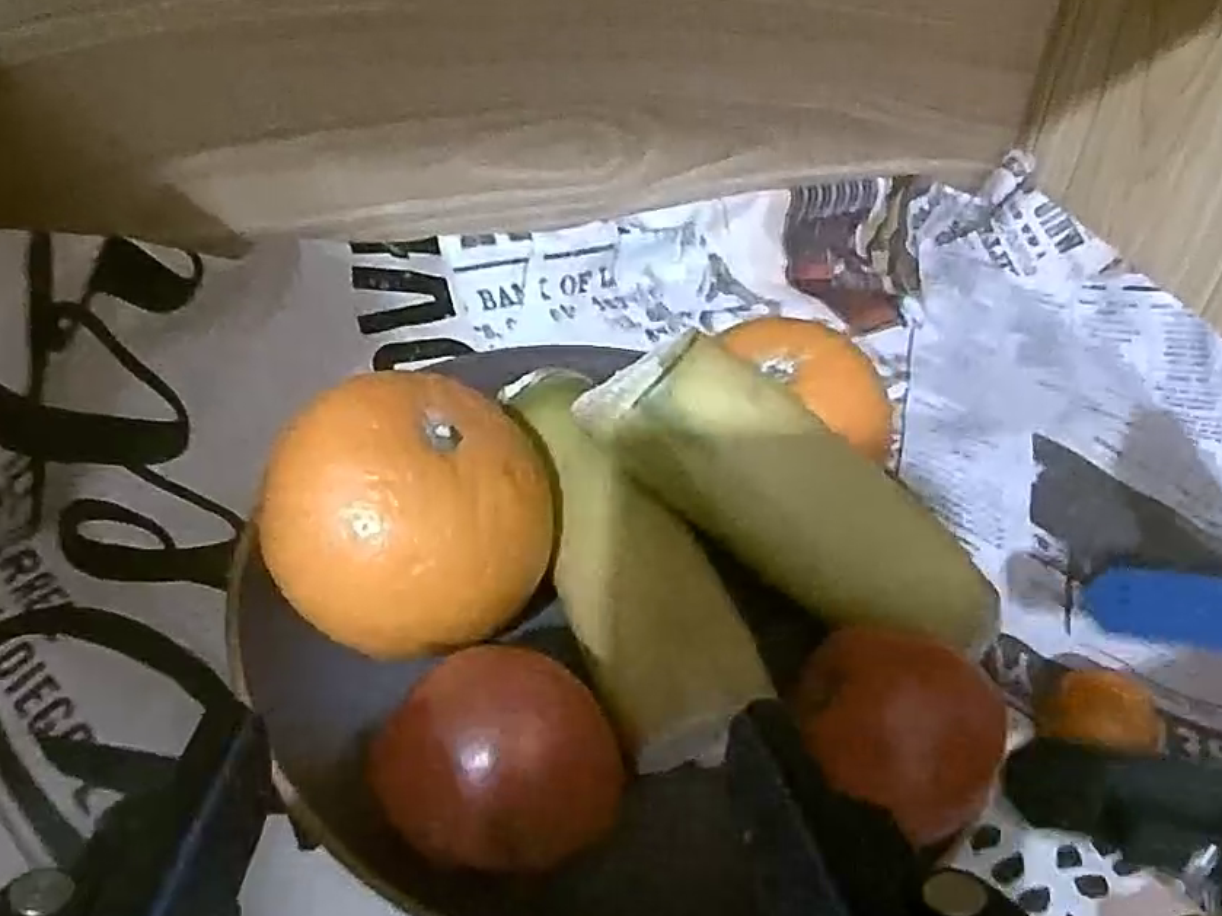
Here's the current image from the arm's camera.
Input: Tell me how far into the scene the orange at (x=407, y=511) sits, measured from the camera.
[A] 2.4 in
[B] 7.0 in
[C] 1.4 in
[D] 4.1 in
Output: [B] 7.0 in
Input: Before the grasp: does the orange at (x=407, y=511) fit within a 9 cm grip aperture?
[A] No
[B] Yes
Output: [B] Yes
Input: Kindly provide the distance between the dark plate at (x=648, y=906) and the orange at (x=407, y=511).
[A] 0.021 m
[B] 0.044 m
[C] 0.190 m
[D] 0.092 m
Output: [D] 0.092 m
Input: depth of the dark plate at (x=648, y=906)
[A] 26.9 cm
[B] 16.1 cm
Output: [B] 16.1 cm
